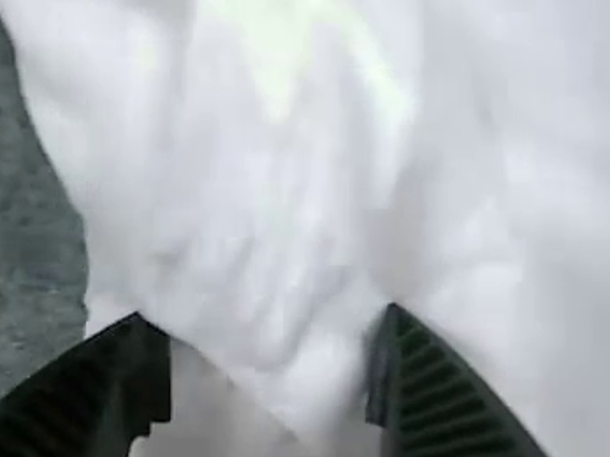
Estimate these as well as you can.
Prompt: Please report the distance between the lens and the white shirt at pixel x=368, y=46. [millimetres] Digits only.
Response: 105

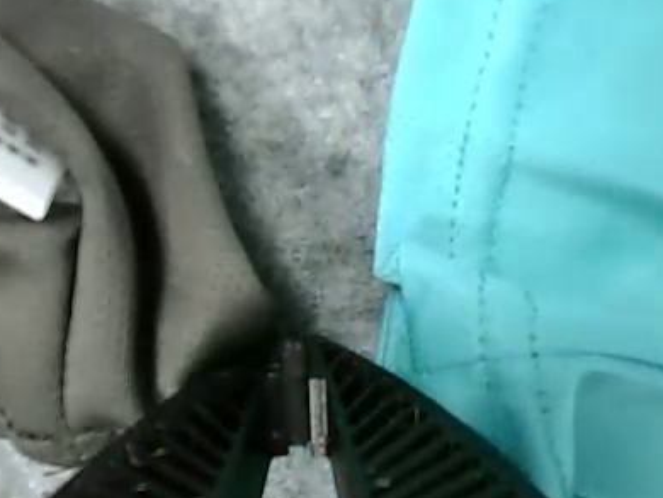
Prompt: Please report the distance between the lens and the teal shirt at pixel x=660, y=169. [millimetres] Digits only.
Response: 111

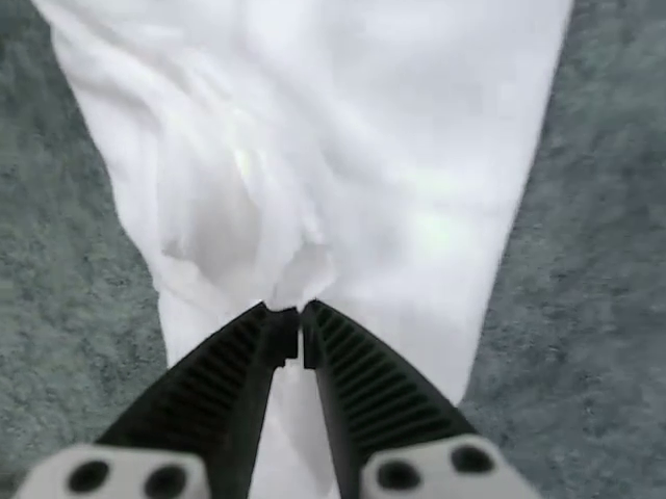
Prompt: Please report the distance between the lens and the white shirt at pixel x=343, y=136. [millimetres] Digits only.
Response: 123

